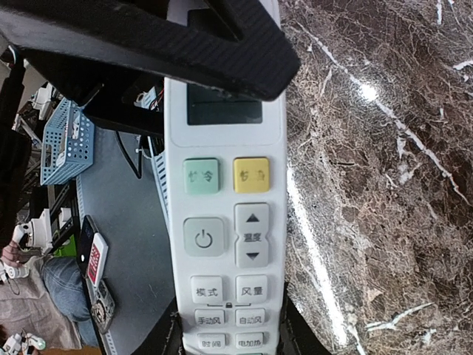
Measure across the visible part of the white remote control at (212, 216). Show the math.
Actual size ~ 3.3 cm
Opposite edges: (169, 217), (286, 215)
Apparent size = sqrt((286 - 169)**2 + (217 - 215)**2) = 117 px
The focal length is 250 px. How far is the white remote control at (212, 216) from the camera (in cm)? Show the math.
Depth = focal length * actual size / apparent size = 250 * 3.3 / 117 = 7.1 cm
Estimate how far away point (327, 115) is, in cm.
24.8
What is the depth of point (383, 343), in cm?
18.5
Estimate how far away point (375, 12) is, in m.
0.212
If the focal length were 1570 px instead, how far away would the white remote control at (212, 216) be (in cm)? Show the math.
Depth = focal length * actual size / apparent size = 1570 * 3.3 / 117 = 44.3 cm
